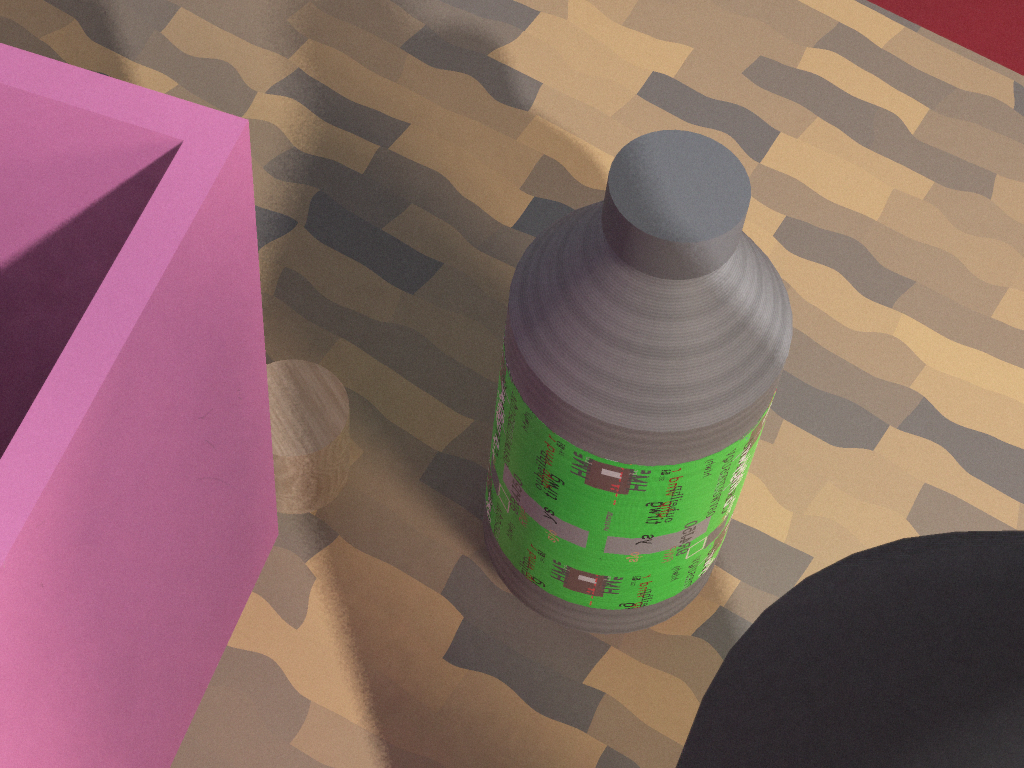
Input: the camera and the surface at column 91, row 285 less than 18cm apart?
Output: no
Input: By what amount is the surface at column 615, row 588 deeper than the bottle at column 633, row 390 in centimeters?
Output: 6.7cm
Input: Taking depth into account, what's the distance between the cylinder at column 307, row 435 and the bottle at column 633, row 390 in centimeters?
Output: 11.4cm
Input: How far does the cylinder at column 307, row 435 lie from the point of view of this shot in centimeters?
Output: 48.9cm
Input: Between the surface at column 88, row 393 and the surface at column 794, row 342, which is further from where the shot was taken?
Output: the surface at column 794, row 342
